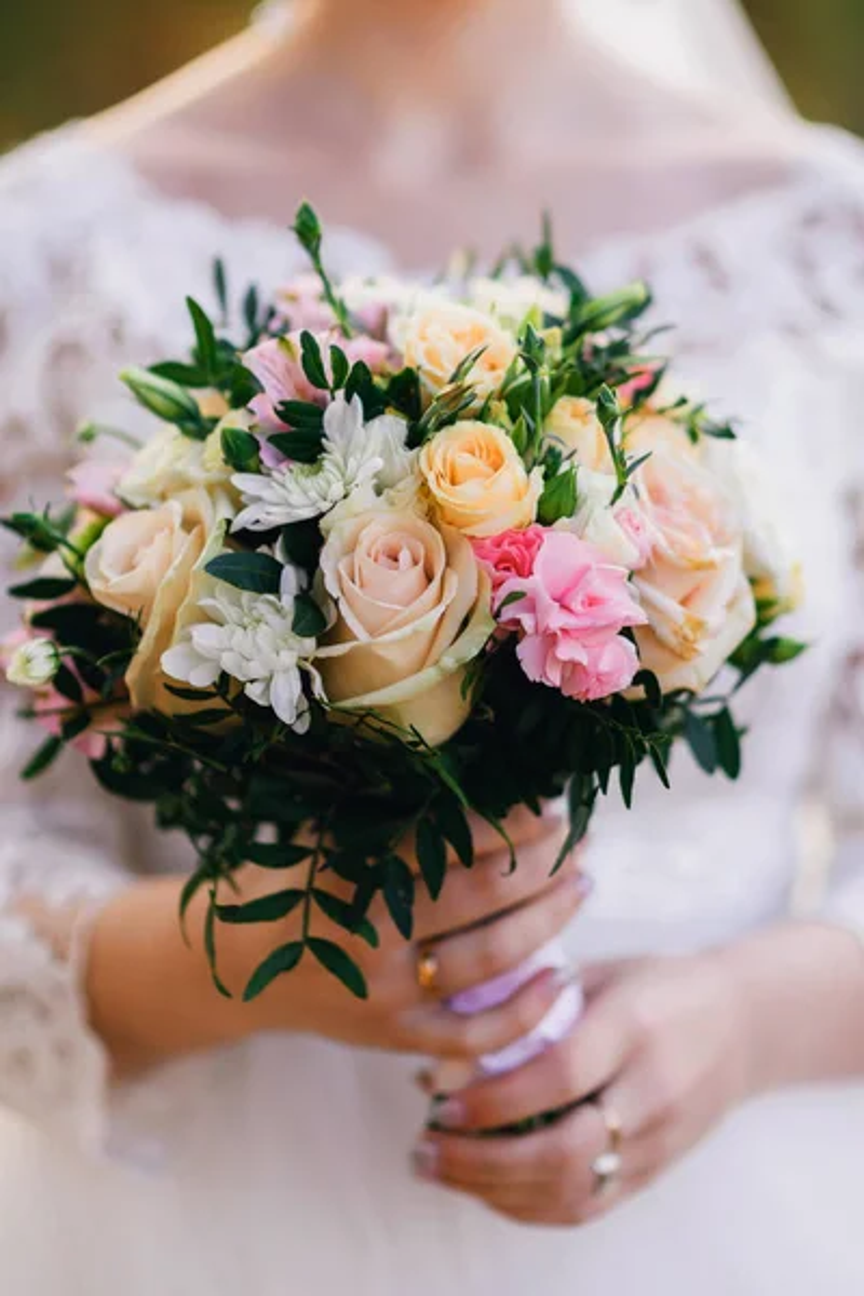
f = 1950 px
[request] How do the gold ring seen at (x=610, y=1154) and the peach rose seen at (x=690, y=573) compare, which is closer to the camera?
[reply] peach rose
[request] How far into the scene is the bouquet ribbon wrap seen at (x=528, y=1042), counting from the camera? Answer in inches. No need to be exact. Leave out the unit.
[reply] 23
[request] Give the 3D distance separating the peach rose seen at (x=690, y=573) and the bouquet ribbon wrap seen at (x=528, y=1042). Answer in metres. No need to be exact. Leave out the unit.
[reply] 0.17
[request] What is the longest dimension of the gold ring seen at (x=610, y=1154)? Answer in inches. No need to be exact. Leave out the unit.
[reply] 1
